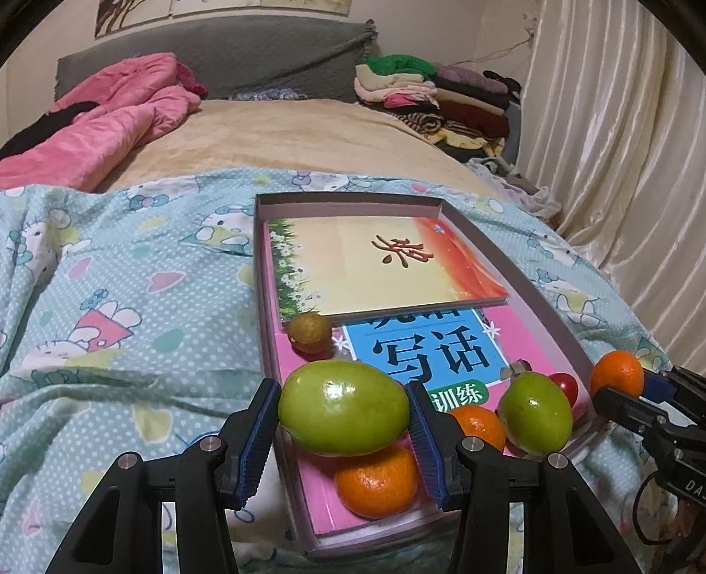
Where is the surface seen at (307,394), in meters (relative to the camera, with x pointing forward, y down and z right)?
(0.097, 0.037, -0.016)

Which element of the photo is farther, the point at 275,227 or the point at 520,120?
the point at 520,120

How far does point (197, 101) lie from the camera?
0.946m

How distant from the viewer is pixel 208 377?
13.8 cm

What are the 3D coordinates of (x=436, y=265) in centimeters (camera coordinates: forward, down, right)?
(26.1, -2.0, 7.6)

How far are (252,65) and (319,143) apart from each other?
1356 millimetres

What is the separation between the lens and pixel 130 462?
55 mm

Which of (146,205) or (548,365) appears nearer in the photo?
(548,365)

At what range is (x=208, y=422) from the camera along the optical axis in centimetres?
13.1

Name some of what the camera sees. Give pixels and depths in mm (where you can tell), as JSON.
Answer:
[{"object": "shallow box", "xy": [542, 302], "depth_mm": 220}, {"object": "small brown fruit", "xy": [308, 331], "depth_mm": 168}, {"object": "blue cartoon-print quilt", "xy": [112, 290], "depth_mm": 177}, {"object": "big green fruit", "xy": [344, 407], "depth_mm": 94}, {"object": "pink duvet", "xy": [112, 122]}]

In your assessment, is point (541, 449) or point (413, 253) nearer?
point (541, 449)

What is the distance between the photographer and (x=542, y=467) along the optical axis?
2.28 inches

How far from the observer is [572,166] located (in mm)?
1183

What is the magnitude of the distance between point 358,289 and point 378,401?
0.418ft

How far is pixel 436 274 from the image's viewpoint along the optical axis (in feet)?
0.823

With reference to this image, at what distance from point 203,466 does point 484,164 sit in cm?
165.5

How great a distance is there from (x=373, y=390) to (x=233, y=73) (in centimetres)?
193.3

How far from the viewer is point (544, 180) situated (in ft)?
4.563
